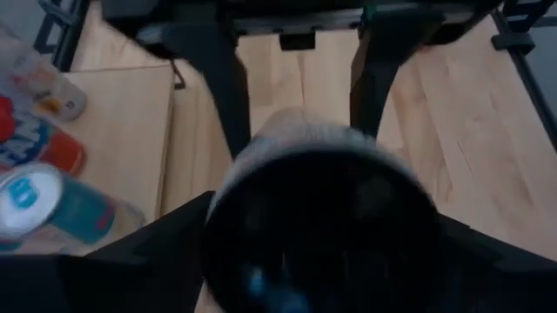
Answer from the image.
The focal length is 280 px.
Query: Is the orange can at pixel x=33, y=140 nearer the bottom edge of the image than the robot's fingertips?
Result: no
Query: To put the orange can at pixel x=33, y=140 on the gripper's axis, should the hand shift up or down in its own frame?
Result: down
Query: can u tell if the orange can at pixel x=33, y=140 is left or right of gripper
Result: left
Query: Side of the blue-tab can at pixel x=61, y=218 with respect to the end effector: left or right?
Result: left
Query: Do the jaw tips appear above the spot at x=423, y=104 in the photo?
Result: no
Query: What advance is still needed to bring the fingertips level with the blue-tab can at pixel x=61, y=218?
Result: 76 mm
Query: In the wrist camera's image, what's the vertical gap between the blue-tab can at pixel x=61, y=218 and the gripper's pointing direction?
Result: down 53 mm
